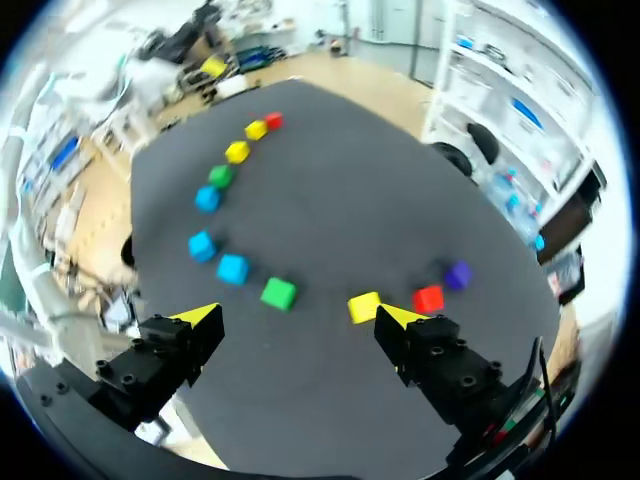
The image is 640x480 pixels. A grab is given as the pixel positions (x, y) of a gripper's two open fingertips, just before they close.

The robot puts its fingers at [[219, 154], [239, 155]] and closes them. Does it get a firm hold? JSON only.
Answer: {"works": false, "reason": "finger_hits_object"}

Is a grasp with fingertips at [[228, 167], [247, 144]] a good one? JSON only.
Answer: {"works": true}

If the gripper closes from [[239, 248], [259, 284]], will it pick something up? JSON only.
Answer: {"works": false, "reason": "slips"}

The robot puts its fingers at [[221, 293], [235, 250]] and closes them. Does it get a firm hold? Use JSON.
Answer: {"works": true}

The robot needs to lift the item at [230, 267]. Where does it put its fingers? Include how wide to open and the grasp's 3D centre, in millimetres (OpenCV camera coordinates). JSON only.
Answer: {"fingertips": [[215, 269], [260, 268]], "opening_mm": 72, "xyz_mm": [-100, 52, 290]}

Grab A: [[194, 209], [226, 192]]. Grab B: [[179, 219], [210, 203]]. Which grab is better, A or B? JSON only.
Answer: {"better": "A", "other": "finger_hits_object"}

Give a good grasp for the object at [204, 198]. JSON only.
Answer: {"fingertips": [[193, 205], [227, 201]]}

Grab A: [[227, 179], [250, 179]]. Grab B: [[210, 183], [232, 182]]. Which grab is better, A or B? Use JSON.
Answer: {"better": "B", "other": "finger_hits_object"}

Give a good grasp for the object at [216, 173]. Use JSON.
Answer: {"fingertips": [[208, 185], [233, 171]]}

